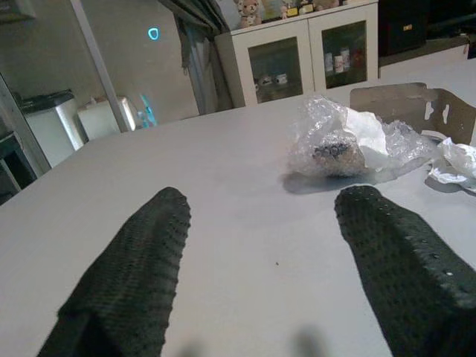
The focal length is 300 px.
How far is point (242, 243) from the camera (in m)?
0.247
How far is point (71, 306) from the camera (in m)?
0.056
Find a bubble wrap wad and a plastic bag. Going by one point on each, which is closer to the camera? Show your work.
Bubble wrap wad: at (419, 285), depth ≈ 6.2 cm
Plastic bag: at (338, 143), depth ≈ 26.7 cm
Comparison: 6.2 < 26.7
Closer: bubble wrap wad
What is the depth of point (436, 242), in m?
0.066
